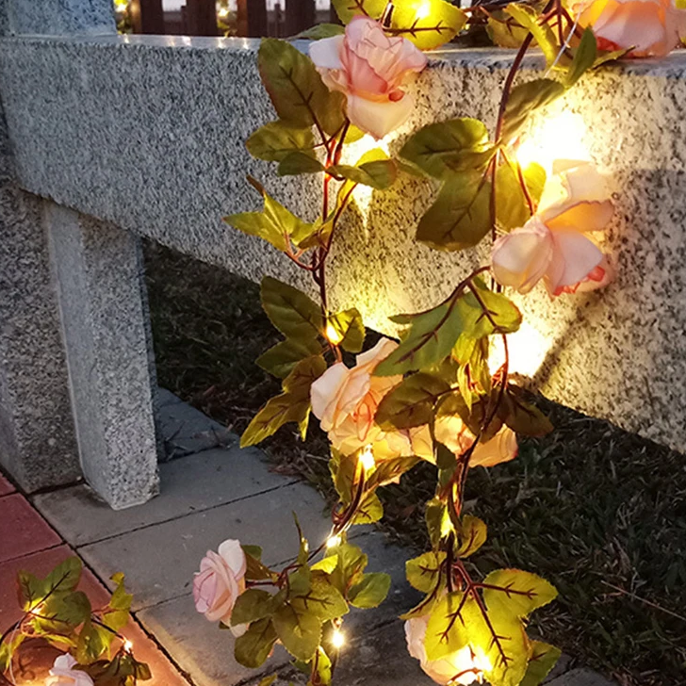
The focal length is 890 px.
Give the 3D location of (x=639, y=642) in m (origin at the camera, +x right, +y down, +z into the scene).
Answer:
(0.61, 0.62, 1.83)

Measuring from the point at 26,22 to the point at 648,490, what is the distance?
80.4 inches

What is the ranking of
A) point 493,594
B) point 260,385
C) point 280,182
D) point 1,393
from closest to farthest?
point 493,594, point 280,182, point 1,393, point 260,385

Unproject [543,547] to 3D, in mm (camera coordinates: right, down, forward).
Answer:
(501, 513, 2225)

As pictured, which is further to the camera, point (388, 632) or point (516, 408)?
point (388, 632)

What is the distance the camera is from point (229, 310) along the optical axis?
154 inches

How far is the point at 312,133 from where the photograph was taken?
42.4 inches

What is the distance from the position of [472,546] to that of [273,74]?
1.86ft

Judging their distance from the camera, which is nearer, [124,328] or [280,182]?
[280,182]

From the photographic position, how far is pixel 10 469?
8.43ft

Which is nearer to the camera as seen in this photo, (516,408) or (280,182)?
(516,408)

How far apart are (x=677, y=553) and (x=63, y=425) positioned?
65.4 inches

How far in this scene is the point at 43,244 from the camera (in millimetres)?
2355

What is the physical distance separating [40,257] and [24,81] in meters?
0.48

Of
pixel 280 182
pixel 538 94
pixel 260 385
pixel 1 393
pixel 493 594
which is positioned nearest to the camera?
pixel 538 94

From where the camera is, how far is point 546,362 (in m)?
1.00

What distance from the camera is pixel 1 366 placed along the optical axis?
240 cm

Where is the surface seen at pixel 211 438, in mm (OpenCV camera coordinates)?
(-413, 301, 2812)

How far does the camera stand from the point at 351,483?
115cm

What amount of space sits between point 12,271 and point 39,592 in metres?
0.90

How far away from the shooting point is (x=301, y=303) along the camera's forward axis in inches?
43.5

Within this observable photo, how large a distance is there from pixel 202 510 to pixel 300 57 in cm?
165

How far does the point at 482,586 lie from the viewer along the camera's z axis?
0.98 meters
